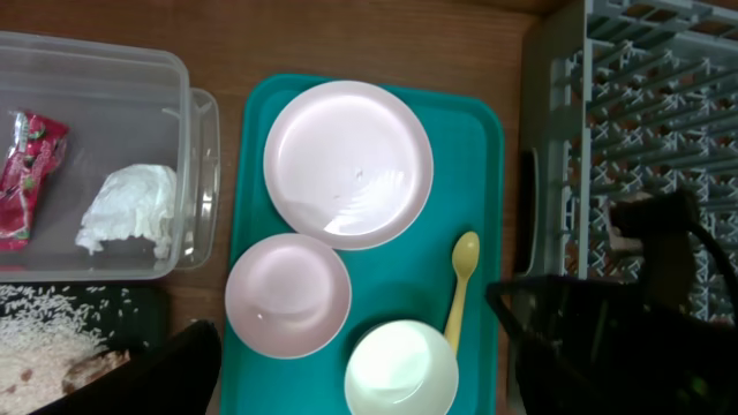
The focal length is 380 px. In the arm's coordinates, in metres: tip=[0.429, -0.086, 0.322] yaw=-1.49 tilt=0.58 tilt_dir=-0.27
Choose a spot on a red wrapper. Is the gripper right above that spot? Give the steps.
Red wrapper: at (37, 151)
Spot straight below the gripper: (304, 262)
Error right in the picture ≈ -0.236 m
Error up in the picture ≈ 0.098 m
Picture right, in the arm's axes = (cos(yaw), sin(yaw)) = (cos(-1.49), sin(-1.49)) = (0.081, -0.997)
Picture up, in the arm's axes = (-sin(yaw), cos(yaw)) = (0.997, 0.081)
Move = error right · picture right + error up · picture up = -0.236 · (0.081, -0.997) + 0.098 · (0.997, 0.081) = (0.079, 0.243) m
Target = tip + move = (0.429, -0.086) + (0.079, 0.243) = (0.508, 0.157) m
Length of the move = √(0.079² + 0.243²) = 0.256 m
Lined up (within 0.02 m)? 0.256 ≥ 0.02, so no
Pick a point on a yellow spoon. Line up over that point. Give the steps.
Yellow spoon: at (465, 255)
Spot straight below the gripper: (304, 262)
Error right in the picture ≈ 0.184 m
Error up in the picture ≈ 0.009 m
Picture right, in the arm's axes = (cos(yaw), sin(yaw)) = (cos(-1.49), sin(-1.49)) = (0.081, -0.997)
Picture up, in the arm's axes = (-sin(yaw), cos(yaw)) = (0.997, 0.081)
Move = error right · picture right + error up · picture up = 0.184 · (0.081, -0.997) + 0.009 · (0.997, 0.081) = (0.024, -0.183) m
Target = tip + move = (0.429, -0.086) + (0.024, -0.183) = (0.453, -0.269) m
Length of the move = √(0.024² + (-0.183)²) = 0.185 m
Lined up already (within 0.02 m)? 0.185 ≥ 0.02, so no
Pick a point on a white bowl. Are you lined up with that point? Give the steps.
White bowl: at (347, 151)
Spot straight below the gripper: (304, 262)
Error right in the picture ≈ 0.045 m
Error up in the picture ≈ 0.126 m
Picture right, in the arm's axes = (cos(yaw), sin(yaw)) = (cos(-1.49), sin(-1.49)) = (0.081, -0.997)
Picture up, in the arm's axes = (-sin(yaw), cos(yaw)) = (0.997, 0.081)
Move = error right · picture right + error up · picture up = 0.045 · (0.081, -0.997) + 0.126 · (0.997, 0.081) = (0.129, -0.035) m
Target = tip + move = (0.429, -0.086) + (0.129, -0.035) = (0.558, -0.121) m
Length of the move = √(0.129² + (-0.035)²) = 0.134 m
Lined up (within 0.02 m)? 0.134 ≥ 0.02, so no
